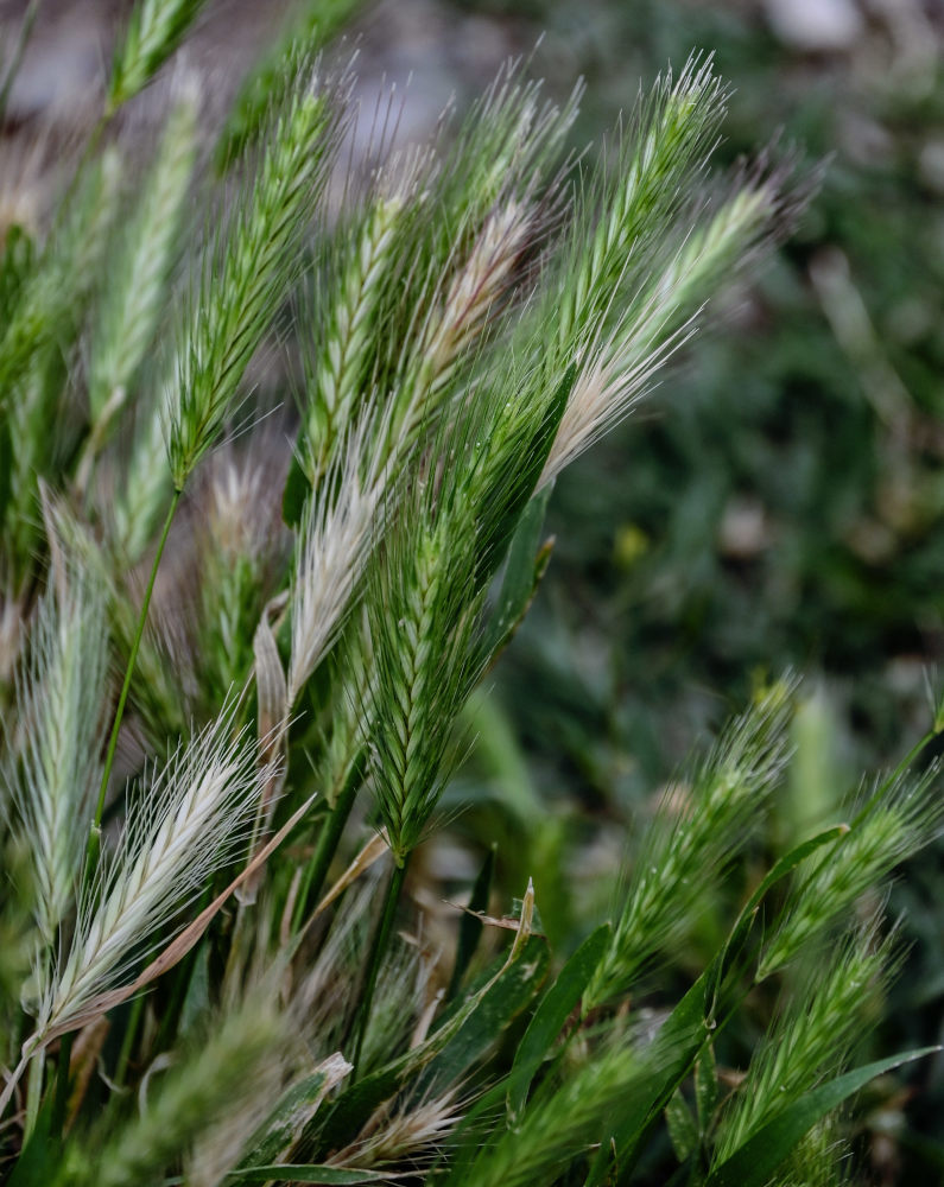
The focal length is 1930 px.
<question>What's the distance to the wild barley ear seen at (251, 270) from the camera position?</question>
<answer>36 cm</answer>
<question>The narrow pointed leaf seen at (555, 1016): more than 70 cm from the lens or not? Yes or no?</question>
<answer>No</answer>
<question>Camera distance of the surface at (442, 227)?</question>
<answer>38 cm</answer>
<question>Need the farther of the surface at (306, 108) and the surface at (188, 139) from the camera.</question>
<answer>The surface at (188, 139)</answer>
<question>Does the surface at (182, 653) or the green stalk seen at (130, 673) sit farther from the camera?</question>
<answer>The surface at (182, 653)</answer>
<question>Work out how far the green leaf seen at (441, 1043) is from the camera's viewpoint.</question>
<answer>36 cm</answer>
